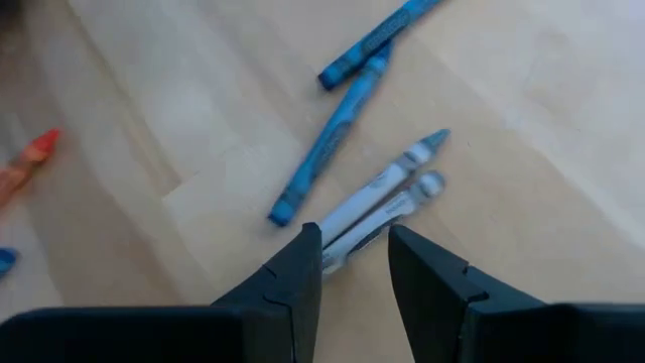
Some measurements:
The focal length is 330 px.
The gripper is lined up with the blue crayon near (x=344, y=117) once it moves 4 millimeters left and 33 millimeters up.
The lateral shift required before the jaws line up with the orange crayon near (x=16, y=174) is 155 millimeters left.
On the wrist cam picture, the orange crayon near (x=16, y=174) is away from where the fingers aim, vertically, by 6 millimeters up.
Measured along the approach axis, the fingertips are short of the orange crayon near (x=16, y=174) by 45 millimeters.
Measured along the approach axis, the fingertips are short of the blue crayon near (x=344, y=117) by 39 millimeters.
